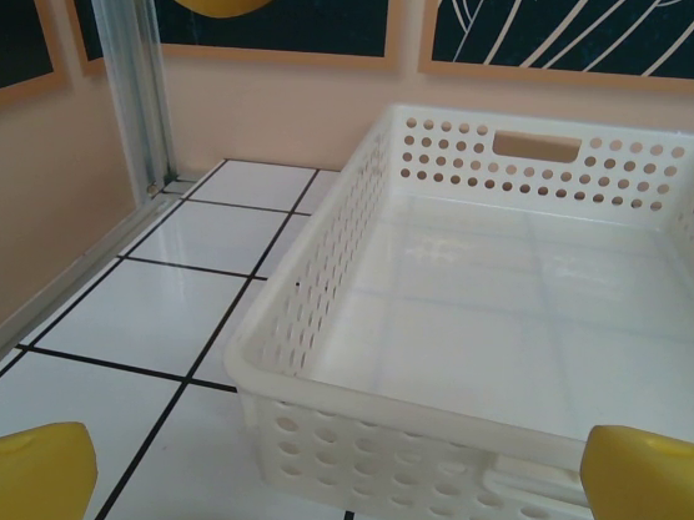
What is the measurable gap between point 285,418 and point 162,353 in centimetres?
13.7

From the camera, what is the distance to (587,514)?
159mm

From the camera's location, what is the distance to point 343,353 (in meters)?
0.28

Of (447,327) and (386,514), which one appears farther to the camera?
(447,327)

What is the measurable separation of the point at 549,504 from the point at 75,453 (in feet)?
0.47

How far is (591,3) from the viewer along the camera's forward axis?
0.40 m

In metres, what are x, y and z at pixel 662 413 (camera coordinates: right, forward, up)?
(0.160, 0.253, -0.078)

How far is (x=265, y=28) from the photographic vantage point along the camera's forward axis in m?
0.45

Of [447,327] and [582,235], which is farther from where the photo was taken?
[582,235]

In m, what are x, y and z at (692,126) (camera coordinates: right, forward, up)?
(0.295, 0.430, 0.114)

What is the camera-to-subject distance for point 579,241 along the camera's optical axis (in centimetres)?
39.6

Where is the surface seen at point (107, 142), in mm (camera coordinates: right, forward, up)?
(-228, 462, 112)

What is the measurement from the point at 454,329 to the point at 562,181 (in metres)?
0.20

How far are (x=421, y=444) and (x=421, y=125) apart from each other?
0.32 meters

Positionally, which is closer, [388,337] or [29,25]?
[388,337]

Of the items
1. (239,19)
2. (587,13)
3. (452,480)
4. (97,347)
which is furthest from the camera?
(239,19)

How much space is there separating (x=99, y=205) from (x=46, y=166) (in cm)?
7.1

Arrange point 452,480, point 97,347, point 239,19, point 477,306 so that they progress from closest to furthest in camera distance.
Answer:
point 452,480, point 97,347, point 477,306, point 239,19

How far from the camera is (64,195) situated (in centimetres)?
40.9

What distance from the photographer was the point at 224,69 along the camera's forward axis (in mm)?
473

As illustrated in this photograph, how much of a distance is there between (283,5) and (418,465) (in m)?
0.41

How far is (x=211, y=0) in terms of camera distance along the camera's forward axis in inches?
17.44

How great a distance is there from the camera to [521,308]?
1.058ft
